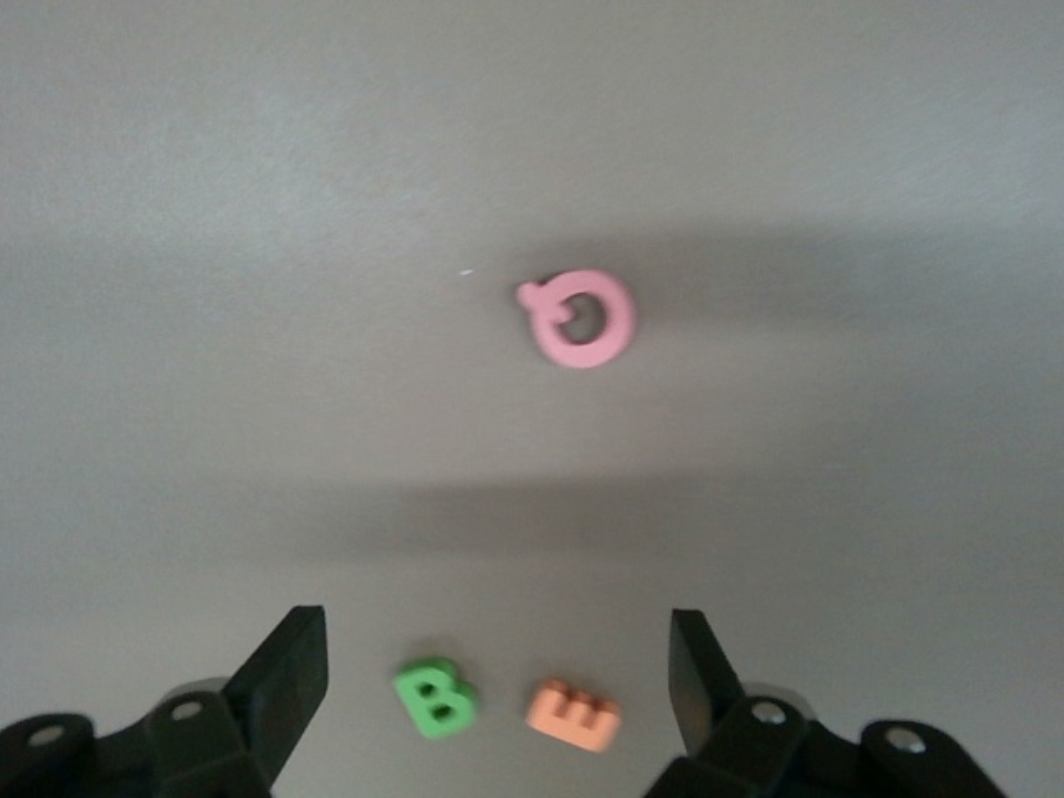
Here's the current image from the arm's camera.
Do you know how wide the small green letter at column 441, row 702 is?
2.5 centimeters
The small green letter at column 441, row 702 is how far from the camera?
25.8 centimeters
